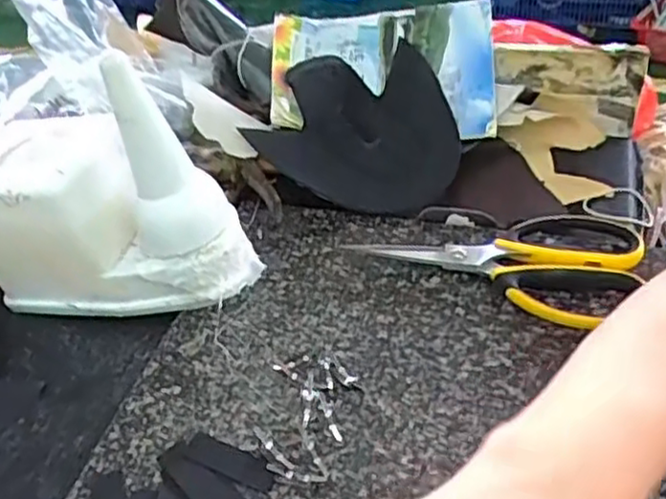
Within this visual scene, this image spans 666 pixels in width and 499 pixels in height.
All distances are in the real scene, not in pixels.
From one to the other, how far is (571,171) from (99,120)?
0.407 m

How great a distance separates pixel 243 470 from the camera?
419mm

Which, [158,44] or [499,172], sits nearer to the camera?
[499,172]

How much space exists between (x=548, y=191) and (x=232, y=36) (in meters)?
0.327

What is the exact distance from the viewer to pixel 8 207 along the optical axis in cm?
49.2

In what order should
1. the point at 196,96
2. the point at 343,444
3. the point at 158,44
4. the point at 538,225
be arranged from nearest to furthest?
1. the point at 343,444
2. the point at 538,225
3. the point at 196,96
4. the point at 158,44

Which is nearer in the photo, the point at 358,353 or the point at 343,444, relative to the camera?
the point at 343,444

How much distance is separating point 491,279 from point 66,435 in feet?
1.048

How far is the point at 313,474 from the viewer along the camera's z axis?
0.414 meters

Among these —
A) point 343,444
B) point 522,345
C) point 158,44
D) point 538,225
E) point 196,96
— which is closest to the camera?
point 343,444

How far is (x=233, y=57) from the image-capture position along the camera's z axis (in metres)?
0.664

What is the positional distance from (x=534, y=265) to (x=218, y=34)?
0.366 meters

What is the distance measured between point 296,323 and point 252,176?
0.521ft

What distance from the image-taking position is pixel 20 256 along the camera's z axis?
0.523 m

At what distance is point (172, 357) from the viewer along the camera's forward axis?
19.49 inches

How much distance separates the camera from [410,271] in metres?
0.535

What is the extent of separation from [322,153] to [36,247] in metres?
0.247

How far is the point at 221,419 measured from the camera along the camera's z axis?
453 mm

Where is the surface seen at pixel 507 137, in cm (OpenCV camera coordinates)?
(16.0, -10.3, 65.7)

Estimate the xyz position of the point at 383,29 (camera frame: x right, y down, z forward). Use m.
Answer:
(0.049, -0.215, 0.689)

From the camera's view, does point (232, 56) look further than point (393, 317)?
Yes

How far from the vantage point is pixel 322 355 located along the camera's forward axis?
1.577 feet

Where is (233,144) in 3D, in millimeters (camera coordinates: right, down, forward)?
(-87, -92, 612)
